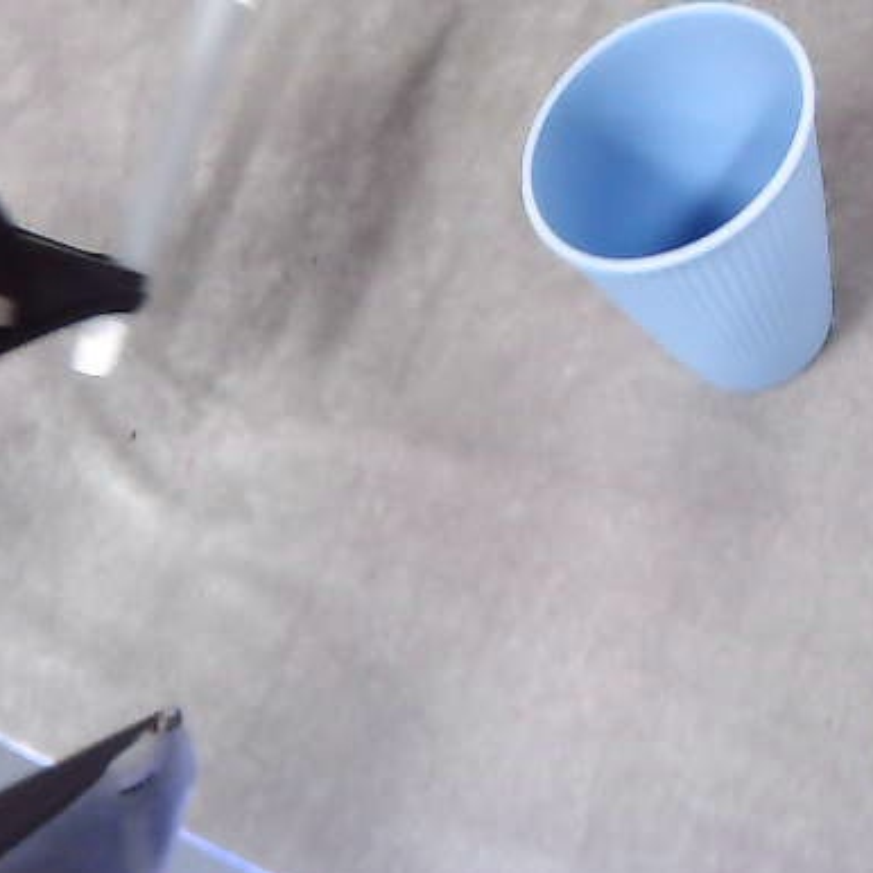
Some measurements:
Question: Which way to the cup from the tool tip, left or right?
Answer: right

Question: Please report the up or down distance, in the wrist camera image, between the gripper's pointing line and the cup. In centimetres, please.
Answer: up: 5.7 cm

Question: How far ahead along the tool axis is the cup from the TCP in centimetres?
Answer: ~25.8 cm

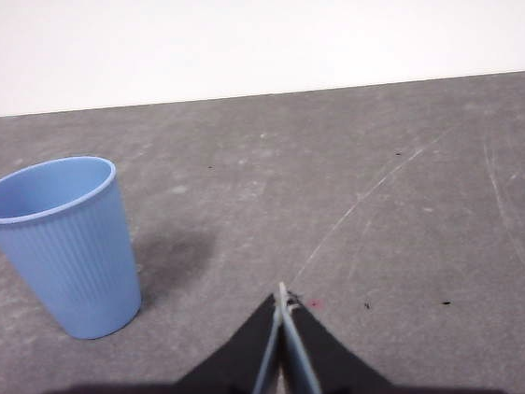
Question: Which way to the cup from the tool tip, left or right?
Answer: left

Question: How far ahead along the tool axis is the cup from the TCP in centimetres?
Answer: ~10.8 cm

